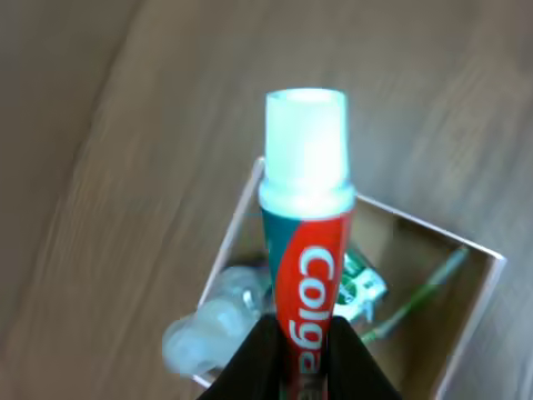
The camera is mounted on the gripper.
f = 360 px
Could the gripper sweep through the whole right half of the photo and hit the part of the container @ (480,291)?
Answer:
Yes.
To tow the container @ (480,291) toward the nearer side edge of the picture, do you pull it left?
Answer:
No.
